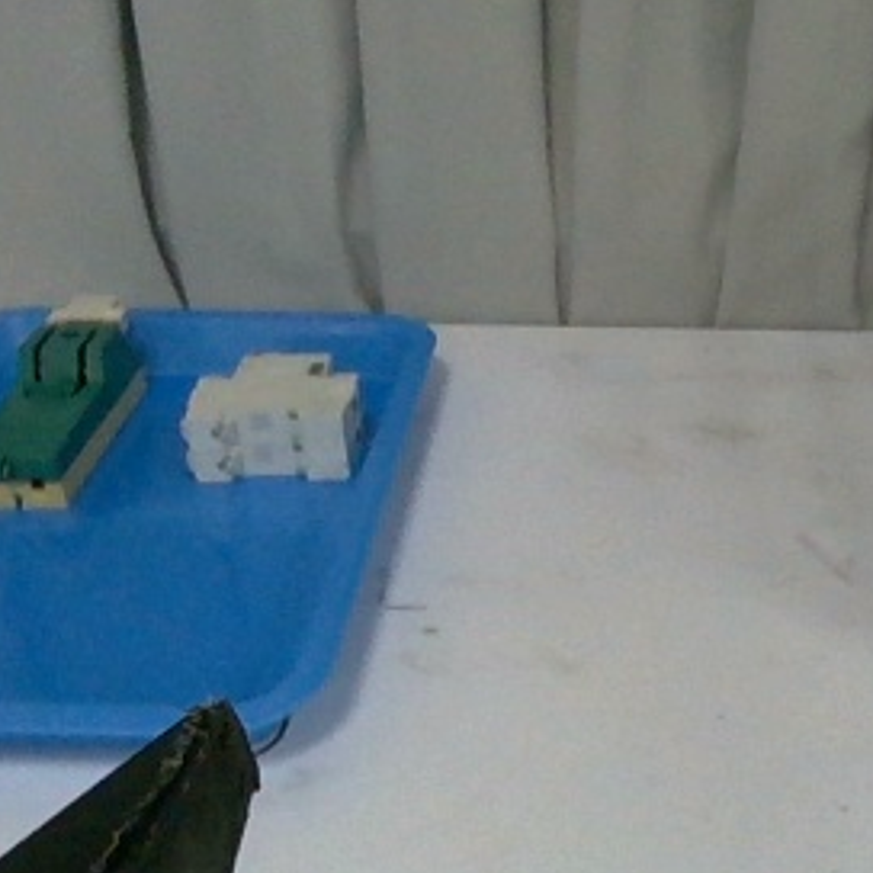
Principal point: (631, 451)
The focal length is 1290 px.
Using the camera axes x right, y down, z forward, what are the x, y, z coordinates of the white component in cm?
(-16.8, -1.4, 60.3)
